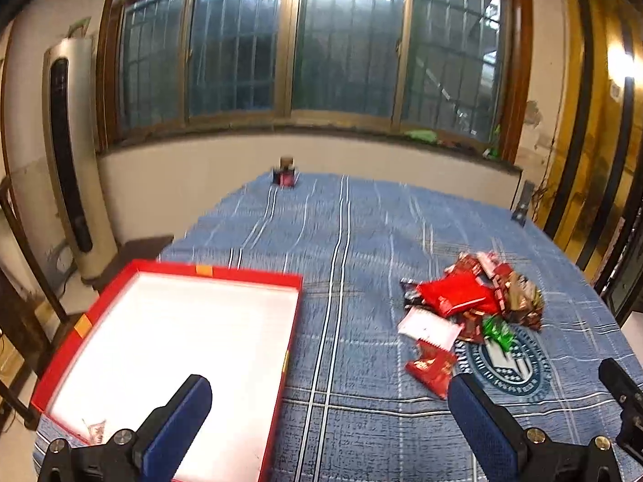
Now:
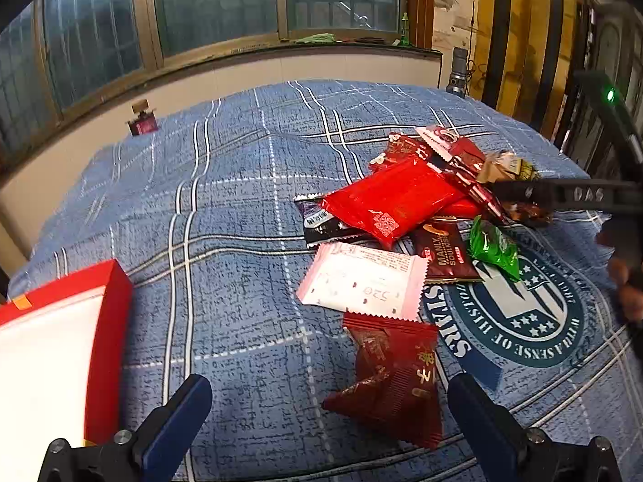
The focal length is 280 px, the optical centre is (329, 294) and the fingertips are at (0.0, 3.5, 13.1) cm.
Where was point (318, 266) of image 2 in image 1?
[409, 316]
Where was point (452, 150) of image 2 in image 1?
[495, 270]
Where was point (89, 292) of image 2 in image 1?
[275, 287]
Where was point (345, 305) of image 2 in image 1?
[419, 336]
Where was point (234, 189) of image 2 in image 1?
[368, 263]
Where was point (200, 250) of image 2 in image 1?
[350, 290]
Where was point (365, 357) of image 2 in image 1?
[424, 356]
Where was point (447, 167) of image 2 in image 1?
[488, 282]
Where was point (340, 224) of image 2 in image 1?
[423, 300]
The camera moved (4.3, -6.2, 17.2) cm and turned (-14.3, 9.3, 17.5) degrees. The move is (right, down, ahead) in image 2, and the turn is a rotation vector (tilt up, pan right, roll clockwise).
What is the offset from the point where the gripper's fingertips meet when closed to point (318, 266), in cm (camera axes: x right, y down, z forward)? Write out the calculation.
In image 1: (409, 316)
Lens distortion: too large to triangulate
Depth ~ 17.1 cm
Right of the camera = (x - centre x) * depth / focal length = (318 - 329) * 17.1 / 280 = -0.7 cm
Down from the camera = (y - centre y) * depth / focal length = (266 - 294) * 17.1 / 280 = -1.7 cm
Offset = (right, down, depth) - fingertips = (-0.7, -1.7, 17.1) - (0.0, 3.5, 13.1) = (-0.7, -5.2, 4.0) cm
Between the fingers? no
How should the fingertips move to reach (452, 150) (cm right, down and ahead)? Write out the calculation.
In image 1: (495, 270)
Lens distortion: too large to triangulate
Depth ~ 25.3 cm
Right of the camera ~ 13.2 cm
Down from the camera ~ -15.7 cm
Offset = (right, down, depth) - fingertips = (13.2, -15.7, 25.3) - (0.0, 3.5, 13.1) = (13.2, -19.2, 12.2) cm
Between the fingers? no
